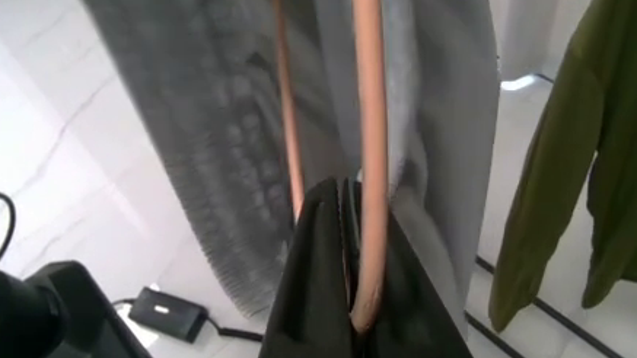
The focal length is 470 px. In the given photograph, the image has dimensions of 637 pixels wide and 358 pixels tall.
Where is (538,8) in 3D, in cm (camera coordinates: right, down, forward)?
(63.3, -49.1, 139.8)

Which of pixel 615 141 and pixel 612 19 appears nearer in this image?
pixel 612 19

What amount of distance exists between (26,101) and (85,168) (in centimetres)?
60.8

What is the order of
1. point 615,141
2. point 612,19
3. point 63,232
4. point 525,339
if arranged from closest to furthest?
point 612,19
point 615,141
point 525,339
point 63,232

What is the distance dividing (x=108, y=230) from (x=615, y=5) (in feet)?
4.725

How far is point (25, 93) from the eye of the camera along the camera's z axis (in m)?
2.039

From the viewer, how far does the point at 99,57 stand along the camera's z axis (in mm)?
2081

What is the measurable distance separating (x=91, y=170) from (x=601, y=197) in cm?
158.1

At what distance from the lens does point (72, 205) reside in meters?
1.569

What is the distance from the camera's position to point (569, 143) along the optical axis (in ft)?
1.683

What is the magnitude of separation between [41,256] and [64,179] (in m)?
0.320

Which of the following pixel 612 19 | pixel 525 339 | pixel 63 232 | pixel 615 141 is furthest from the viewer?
pixel 63 232

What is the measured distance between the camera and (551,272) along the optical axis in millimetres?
1169

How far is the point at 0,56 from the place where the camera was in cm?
229.0

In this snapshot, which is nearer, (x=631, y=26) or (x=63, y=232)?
(x=631, y=26)

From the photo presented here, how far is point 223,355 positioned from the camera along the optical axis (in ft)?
3.806

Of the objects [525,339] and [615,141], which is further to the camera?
[525,339]

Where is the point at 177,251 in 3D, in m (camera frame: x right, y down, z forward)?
(-0.422, 0.216, 1.383)

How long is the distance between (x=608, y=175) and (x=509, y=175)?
0.860 meters

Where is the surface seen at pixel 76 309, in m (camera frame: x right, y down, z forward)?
(-0.237, 0.128, 0.443)

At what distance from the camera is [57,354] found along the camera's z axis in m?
0.415

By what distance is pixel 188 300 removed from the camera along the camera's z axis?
1.271 metres

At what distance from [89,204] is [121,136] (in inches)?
12.04
